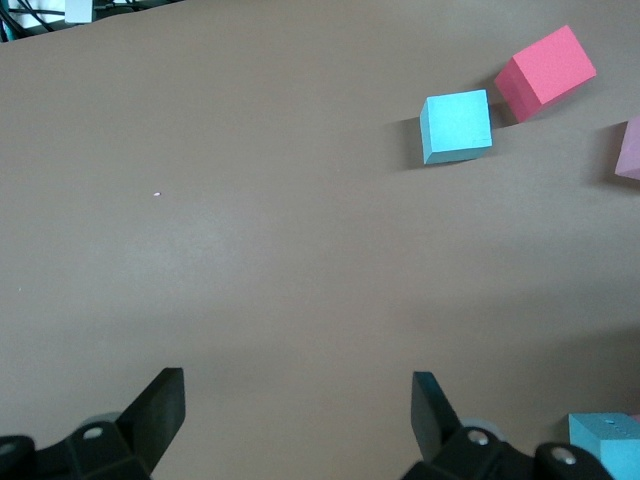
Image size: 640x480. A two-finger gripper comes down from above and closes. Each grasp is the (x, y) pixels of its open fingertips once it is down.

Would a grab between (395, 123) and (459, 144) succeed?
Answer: No

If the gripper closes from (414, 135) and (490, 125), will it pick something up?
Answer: Yes

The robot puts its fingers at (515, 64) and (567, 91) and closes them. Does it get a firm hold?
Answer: No

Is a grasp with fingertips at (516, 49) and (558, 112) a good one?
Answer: Yes

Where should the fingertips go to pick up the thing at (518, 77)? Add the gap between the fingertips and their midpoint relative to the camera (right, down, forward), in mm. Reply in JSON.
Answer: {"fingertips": [[502, 61], [580, 94]], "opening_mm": 90, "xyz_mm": [238, -181, 419]}

